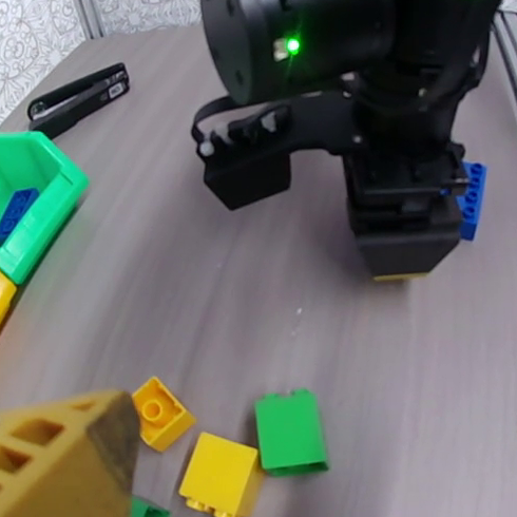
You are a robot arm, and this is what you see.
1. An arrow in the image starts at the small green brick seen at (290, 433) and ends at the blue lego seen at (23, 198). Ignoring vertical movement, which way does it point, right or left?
left
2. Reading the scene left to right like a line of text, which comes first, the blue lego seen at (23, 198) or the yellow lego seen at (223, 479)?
the blue lego
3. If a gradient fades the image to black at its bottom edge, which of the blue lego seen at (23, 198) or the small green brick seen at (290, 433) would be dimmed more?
the small green brick
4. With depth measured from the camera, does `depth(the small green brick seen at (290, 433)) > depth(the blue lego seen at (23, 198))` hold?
no
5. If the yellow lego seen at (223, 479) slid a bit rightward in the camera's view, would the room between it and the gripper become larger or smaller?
smaller
